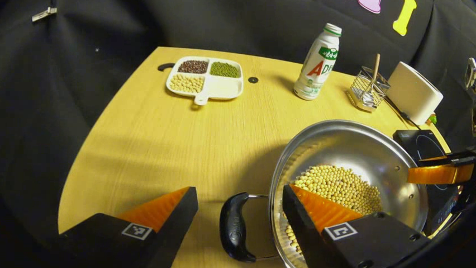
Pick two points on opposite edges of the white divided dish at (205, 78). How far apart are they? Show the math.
Actual span ≈ 15.8 cm
Edge pixels: (168, 78), (243, 85)
Span in pixels = √((243 - 168)² + (85 - 78)²) = 75 px
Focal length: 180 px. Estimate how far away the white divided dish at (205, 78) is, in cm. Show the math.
Distance from the camera = focal length · actual span / span in pixels = 180 · 15.8 / 75 = 37.9 cm
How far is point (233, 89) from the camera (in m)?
0.35
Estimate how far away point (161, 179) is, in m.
0.19
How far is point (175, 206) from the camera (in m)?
0.11
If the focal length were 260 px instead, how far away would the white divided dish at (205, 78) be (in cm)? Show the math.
Distance from the camera = focal length · actual span / span in pixels = 260 · 15.8 / 75 = 54.8 cm
